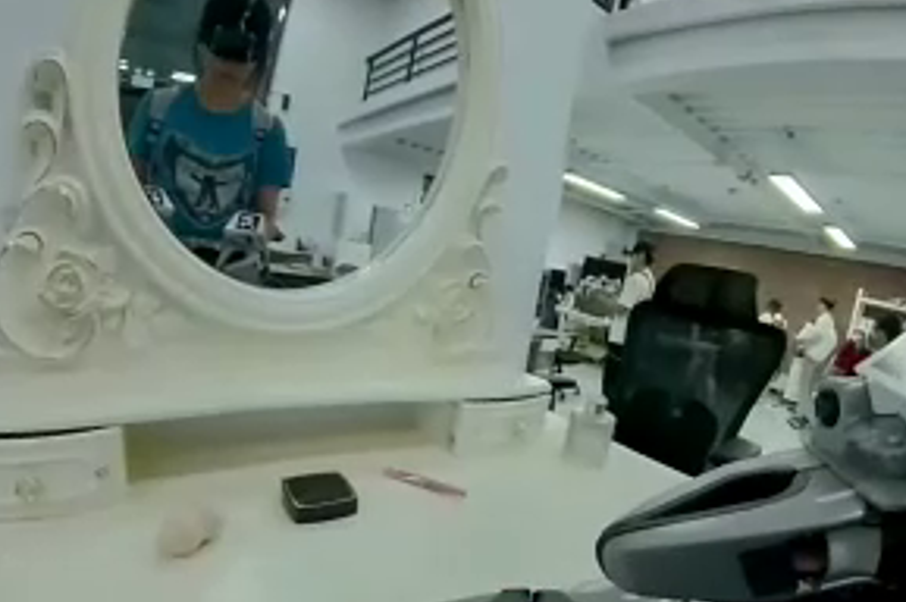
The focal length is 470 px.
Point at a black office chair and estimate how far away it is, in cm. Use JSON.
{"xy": [684, 365], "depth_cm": 141.5}
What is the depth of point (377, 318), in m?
0.639
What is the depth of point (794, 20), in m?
1.947
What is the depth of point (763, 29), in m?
2.084
